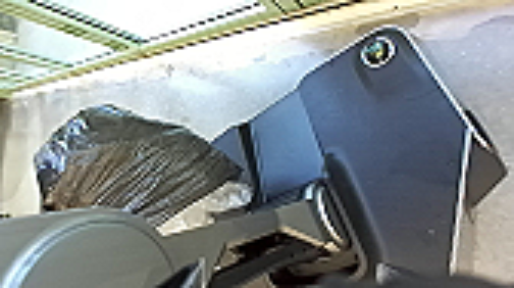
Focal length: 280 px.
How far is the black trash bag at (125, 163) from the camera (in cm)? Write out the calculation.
Physical size ≈ 32.0 cm
Endpoints: (42, 152), (232, 179)
Size in the image = √((232 - 42)² + (179 - 152)²) = 192 px
Depth = focal length × physical size / size in the image = 280 × 32.0 / 192 = 46.7 cm
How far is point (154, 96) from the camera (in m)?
1.39
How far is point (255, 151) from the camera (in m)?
0.75
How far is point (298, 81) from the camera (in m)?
0.89
